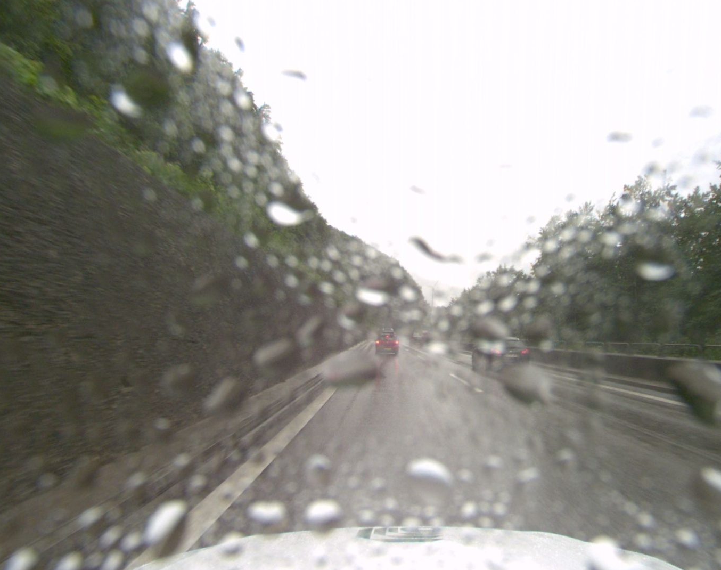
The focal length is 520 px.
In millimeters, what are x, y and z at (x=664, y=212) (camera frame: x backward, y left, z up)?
(-43408, -26169, 6046)

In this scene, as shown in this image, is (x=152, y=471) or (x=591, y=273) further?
(x=591, y=273)

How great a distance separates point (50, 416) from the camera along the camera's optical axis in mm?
4903

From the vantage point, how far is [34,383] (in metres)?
4.94

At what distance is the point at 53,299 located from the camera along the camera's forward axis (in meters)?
5.58

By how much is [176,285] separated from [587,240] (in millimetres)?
56014

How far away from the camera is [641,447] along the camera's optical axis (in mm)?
6487

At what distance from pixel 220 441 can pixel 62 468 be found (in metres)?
2.23

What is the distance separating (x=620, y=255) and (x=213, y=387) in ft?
153

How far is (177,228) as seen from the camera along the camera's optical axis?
1027cm

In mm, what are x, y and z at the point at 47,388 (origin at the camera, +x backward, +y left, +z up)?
(-5036, 2949, -984)

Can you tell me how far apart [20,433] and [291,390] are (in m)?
7.68

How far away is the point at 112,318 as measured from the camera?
6685mm

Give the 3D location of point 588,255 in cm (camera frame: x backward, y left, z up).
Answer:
(-5437, -2462, 296)

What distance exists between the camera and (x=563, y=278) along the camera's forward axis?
184ft

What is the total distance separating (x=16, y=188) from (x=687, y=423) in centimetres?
938

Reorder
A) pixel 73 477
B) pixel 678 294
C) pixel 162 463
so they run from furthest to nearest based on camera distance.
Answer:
pixel 678 294 → pixel 162 463 → pixel 73 477

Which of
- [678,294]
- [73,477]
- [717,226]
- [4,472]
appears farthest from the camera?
[678,294]

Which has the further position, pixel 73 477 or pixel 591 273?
pixel 591 273

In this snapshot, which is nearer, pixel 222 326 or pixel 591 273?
pixel 222 326

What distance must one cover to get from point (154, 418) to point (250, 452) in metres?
1.42

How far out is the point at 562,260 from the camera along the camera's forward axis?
65873mm

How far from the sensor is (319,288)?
34.3 metres
